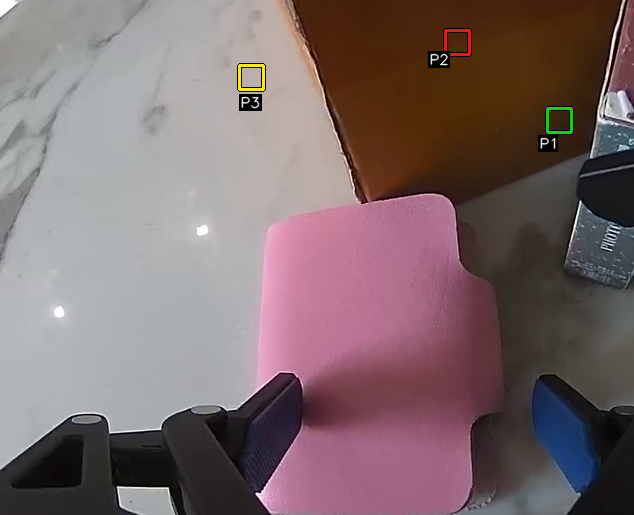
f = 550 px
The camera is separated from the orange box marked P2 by 132 millimetres.
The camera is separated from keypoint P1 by 170 millimetres.
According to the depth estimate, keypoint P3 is 264 millimetres from the camera.
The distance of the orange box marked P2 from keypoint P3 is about 153 millimetres.
